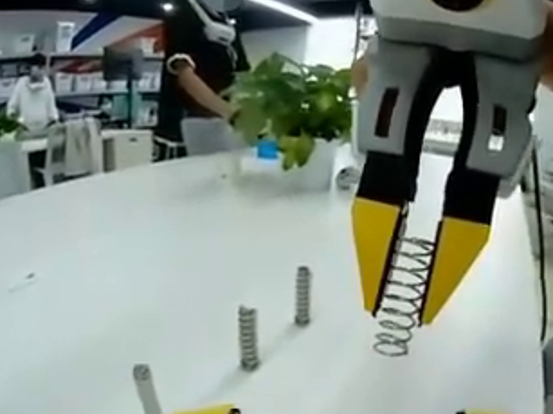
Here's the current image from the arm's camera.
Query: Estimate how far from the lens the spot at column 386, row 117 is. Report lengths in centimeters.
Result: ~16.4 centimeters
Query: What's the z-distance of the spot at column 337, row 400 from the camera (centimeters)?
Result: ~25.2 centimeters
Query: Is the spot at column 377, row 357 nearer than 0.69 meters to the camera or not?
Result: yep
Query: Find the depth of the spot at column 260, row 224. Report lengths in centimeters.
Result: ~66.8 centimeters
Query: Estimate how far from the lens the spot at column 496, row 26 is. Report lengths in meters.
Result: ~0.128 meters
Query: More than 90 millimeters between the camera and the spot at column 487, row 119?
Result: yep
